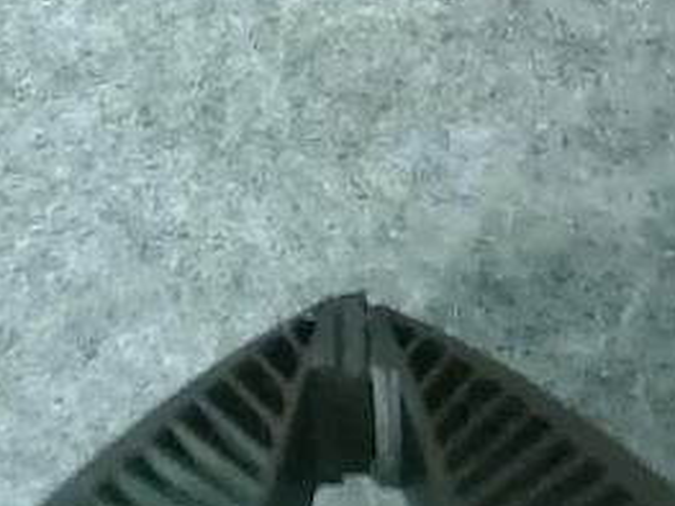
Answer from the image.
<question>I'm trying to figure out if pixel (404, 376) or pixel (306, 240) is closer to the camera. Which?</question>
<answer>pixel (404, 376)</answer>
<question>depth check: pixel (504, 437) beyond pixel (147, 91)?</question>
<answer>nope</answer>
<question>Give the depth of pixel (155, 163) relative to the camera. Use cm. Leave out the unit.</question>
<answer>19.3</answer>
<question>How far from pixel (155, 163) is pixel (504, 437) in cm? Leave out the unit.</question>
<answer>10.4</answer>
